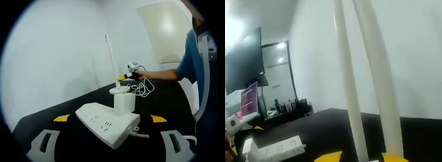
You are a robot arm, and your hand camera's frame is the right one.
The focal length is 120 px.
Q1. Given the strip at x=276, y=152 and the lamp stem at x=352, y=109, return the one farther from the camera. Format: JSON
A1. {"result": "strip"}

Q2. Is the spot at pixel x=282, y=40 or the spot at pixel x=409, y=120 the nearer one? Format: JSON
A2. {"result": "spot at pixel x=409, y=120"}

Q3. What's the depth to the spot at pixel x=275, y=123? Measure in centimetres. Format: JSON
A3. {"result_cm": 133.6}

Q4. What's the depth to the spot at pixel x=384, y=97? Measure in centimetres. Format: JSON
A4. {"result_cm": 9.2}

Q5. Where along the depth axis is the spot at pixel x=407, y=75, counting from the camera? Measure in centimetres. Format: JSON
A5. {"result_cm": 32.4}

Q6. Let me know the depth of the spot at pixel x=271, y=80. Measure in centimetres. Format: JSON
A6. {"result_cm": 258.4}

